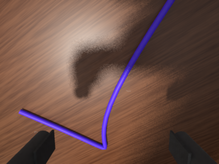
Tell me the distance from the camera to the surface at (202, 127). Measure in cm. 17.4
Tell me the distance from the camera to the surface at (127, 59). Measure in cm. 14.7
Tell me the distance from the camera to the surface at (122, 59). Measure in cm. 14.7
Tell me the distance from the camera to the surface at (14, 6). Measure in cm. 13.2
Tell me the distance from the camera to the surface at (174, 62). Measure in cm. 14.6
Tell me the distance from the camera to the surface at (38, 43). Measure in cm. 14.4
